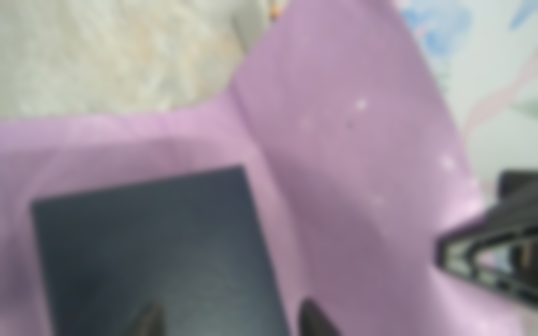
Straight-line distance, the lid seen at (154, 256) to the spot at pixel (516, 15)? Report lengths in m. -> 0.695 meters
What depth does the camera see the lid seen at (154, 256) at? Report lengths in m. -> 0.127 meters
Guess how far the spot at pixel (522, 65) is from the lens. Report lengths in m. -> 0.520 meters
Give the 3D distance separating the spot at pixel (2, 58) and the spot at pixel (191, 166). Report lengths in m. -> 0.164 meters
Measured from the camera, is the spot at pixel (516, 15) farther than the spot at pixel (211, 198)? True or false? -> True
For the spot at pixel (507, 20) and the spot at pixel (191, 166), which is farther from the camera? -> The spot at pixel (507, 20)
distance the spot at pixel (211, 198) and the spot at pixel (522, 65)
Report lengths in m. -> 0.637 meters
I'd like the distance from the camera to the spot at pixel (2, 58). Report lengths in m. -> 0.156 meters
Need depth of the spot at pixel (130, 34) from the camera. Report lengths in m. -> 0.236 meters
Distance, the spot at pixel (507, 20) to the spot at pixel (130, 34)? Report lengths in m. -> 0.647 meters
